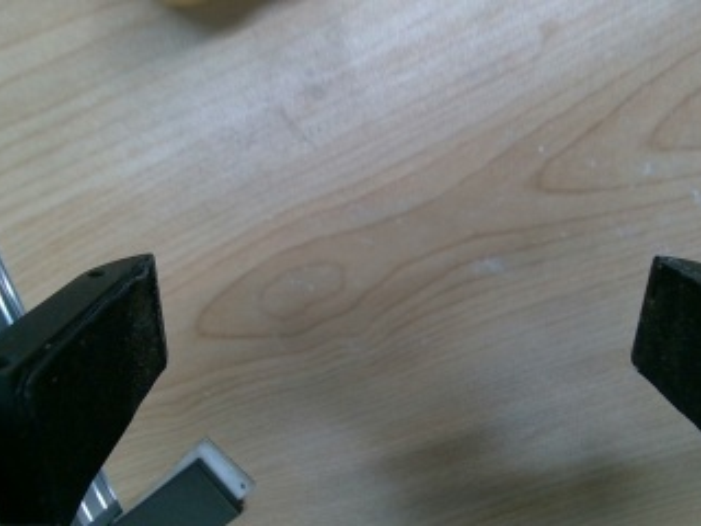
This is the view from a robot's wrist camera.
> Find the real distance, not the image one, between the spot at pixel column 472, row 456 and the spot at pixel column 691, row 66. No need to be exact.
113 mm.
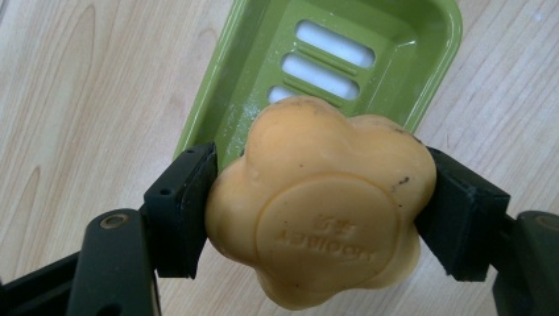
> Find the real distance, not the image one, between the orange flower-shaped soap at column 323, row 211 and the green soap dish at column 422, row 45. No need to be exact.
107 mm.
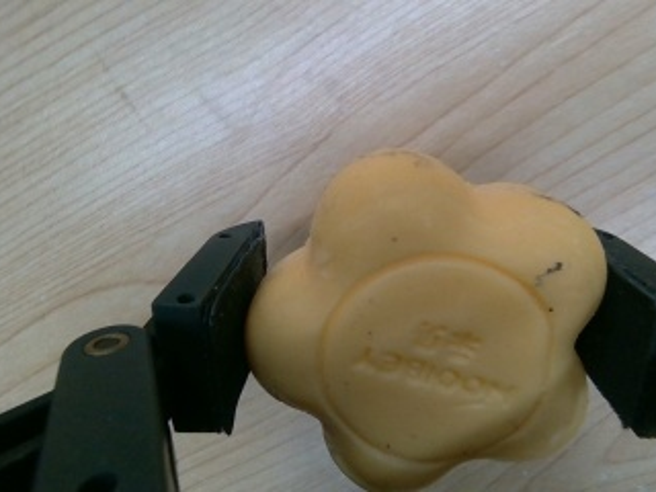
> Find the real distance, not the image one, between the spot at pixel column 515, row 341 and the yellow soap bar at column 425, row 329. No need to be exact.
13 mm.
